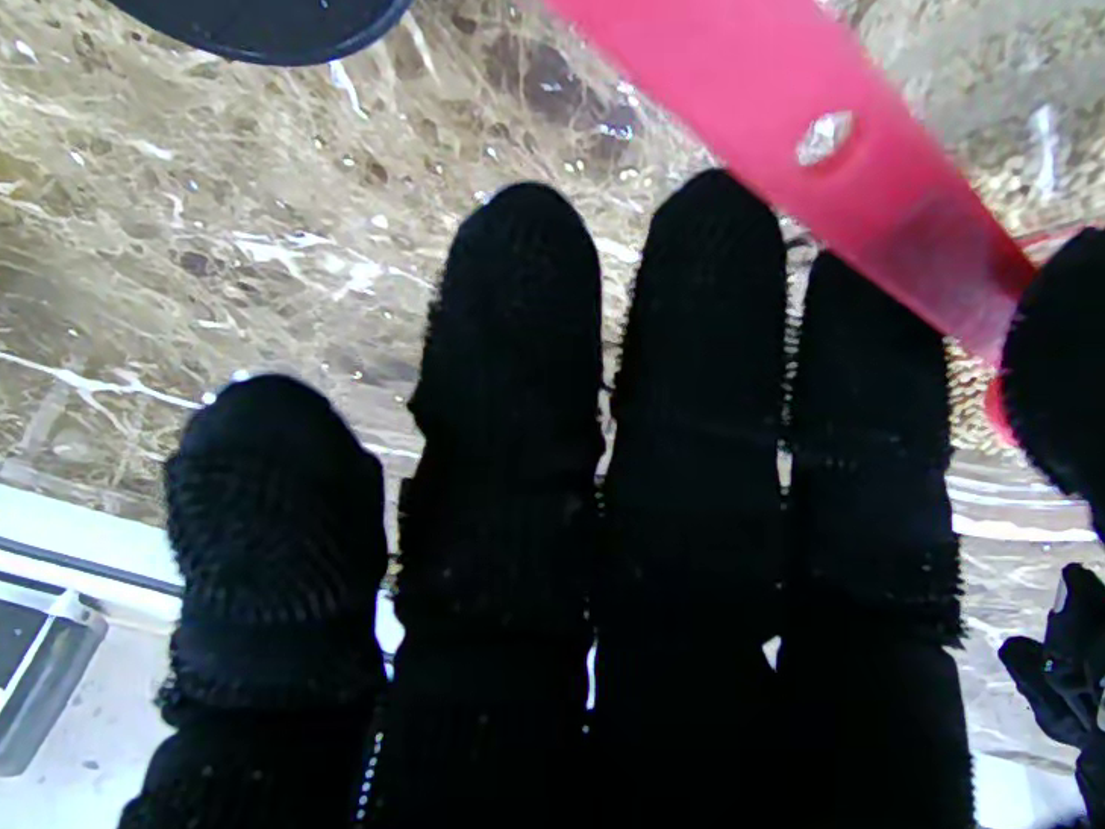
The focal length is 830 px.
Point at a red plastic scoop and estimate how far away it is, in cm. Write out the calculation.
Pixel: (781, 117)
Opposite edges: (736, 175), (857, 40)
Size in pixels = sqrt((857 - 736)^2 + (175 - 40)^2) = 181 px
Real size: about 1.6 cm
Distance = focal length * real size / size in pixels = 830 * 1.6 / 181 = 7.3 cm
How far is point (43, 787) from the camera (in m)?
0.480
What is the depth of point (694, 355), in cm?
9.2
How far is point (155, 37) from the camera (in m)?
0.193
